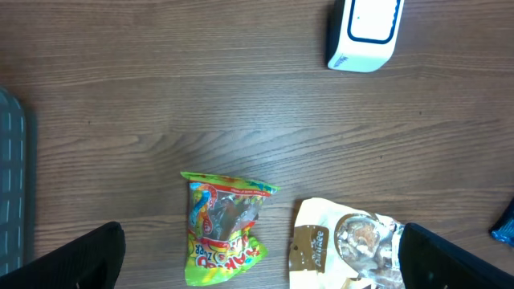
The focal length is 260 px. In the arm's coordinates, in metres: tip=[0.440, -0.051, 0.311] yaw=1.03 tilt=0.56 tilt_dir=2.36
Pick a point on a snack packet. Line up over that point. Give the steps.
Snack packet: at (227, 197)
Where the gripper would land: (228, 184)
Gap right in the image ≈ 0.000 m
Gap up in the image ≈ -0.019 m
Image right, in the arm's axes = (cos(yaw), sin(yaw)) = (cos(1.03), sin(1.03)) = (0.515, 0.857)
Image up, in the arm's axes = (-sin(yaw), cos(yaw)) = (-0.857, 0.515)
Move = gap right · image right + gap up · image up = 0.000 · (0.515, 0.857) + (-0.019) · (-0.857, 0.515) = (0.016, -0.010) m
Goal = tip + move = (0.440, -0.051) + (0.016, -0.010) = (0.456, -0.061) m
Length of the move = √(0.016² + (-0.010)²) = 0.019 m
Lined up already (within 0.02 m)? 0.019 < 0.02, so yes
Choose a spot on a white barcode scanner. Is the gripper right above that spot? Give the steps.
White barcode scanner: at (365, 19)
Where the gripper would land: (228, 184)
Gap right in the image ≈ 0.190 m
Gap up in the image ≈ 0.239 m
Image right, in the arm's axes = (cos(yaw), sin(yaw)) = (cos(1.03), sin(1.03)) = (0.515, 0.857)
Image up, in the arm's axes = (-sin(yaw), cos(yaw)) = (-0.857, 0.515)
Move = gap right · image right + gap up · image up = 0.190 · (0.515, 0.857) + 0.239 · (-0.857, 0.515) = (-0.107, 0.286) m
Goal = tip + move = (0.440, -0.051) + (-0.107, 0.286) = (0.333, 0.235) m
Length of the move = √((-0.107)² + 0.286²) = 0.305 m
Lined up (within 0.02 m)? 0.305 ≥ 0.02, so no
